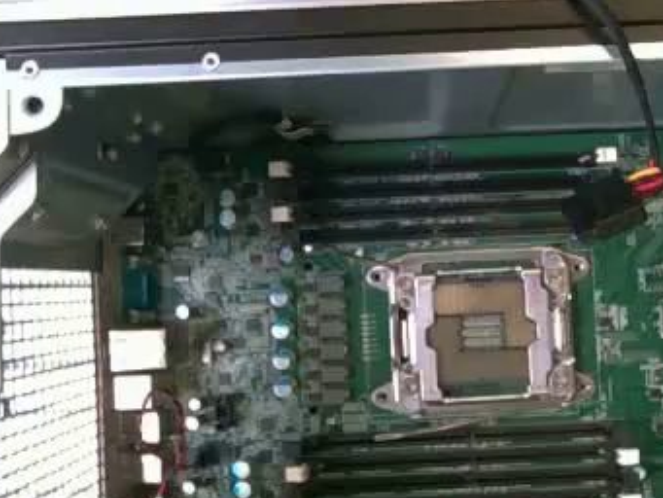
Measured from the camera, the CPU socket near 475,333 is 35.4 cm away.
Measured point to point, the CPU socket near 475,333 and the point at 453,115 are 10.3 cm apart.
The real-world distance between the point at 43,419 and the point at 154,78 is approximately 14.2 cm.
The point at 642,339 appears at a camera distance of 34.6 cm.
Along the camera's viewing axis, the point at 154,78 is 22.2 cm out.
